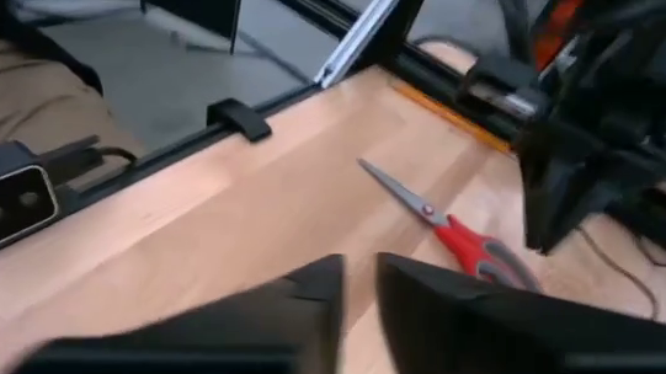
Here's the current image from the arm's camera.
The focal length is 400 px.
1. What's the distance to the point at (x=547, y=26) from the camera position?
204.2 cm.
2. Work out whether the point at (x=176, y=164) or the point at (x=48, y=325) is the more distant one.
The point at (x=176, y=164) is further away.
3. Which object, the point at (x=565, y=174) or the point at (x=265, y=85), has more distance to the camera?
The point at (x=265, y=85) is deeper.
